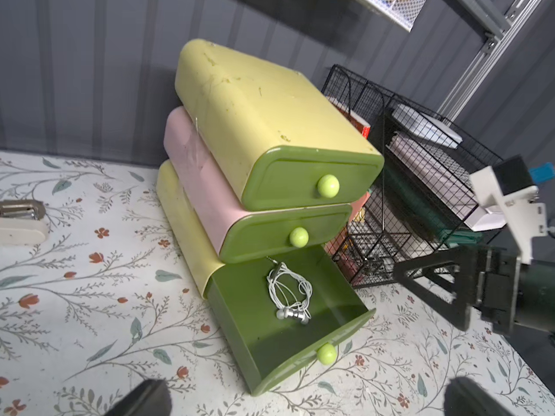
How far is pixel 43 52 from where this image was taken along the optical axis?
41.5 centimetres

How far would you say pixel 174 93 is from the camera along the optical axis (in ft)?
1.652

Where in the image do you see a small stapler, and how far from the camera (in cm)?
(3, 224), 33.3 cm

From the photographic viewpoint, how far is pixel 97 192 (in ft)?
1.466

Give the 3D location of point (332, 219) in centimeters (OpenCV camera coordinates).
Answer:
(7.7, 1.6, 39.7)

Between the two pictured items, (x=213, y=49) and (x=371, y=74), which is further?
(x=371, y=74)

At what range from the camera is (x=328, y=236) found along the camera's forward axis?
42.9 cm

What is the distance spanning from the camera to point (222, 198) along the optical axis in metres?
0.309

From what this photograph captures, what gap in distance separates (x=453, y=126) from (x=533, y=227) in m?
0.618

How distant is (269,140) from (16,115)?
1.346ft

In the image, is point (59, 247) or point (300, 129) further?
point (59, 247)

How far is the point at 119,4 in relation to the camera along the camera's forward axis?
0.411m

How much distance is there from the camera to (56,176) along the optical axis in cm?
44.0

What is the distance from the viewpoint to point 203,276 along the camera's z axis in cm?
34.8

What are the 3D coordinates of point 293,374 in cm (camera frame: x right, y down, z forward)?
(2.1, 19.3, 34.9)

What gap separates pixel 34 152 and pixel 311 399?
526mm

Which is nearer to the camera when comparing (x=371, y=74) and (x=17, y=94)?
(x=17, y=94)

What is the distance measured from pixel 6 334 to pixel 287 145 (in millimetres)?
302
